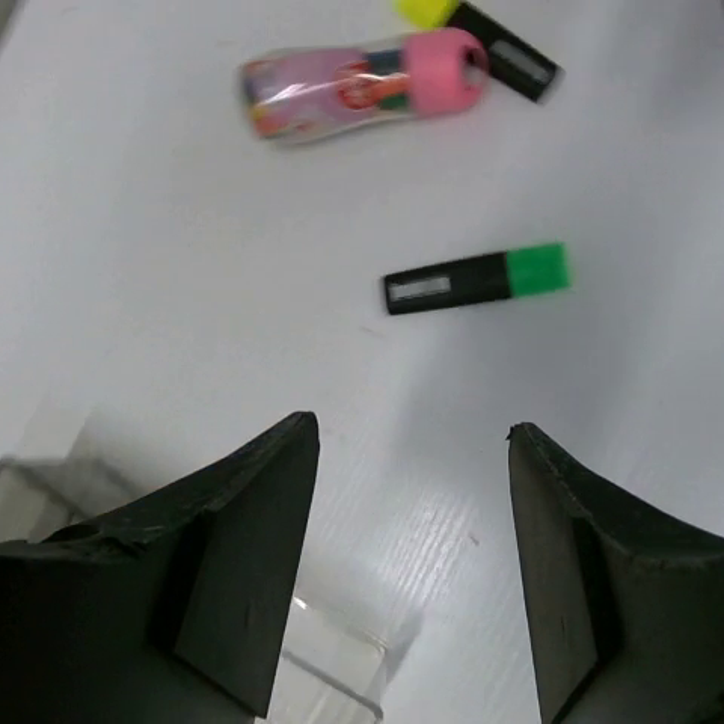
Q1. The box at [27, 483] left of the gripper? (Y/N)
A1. Y

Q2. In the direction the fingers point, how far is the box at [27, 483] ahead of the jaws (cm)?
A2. 7.3 cm

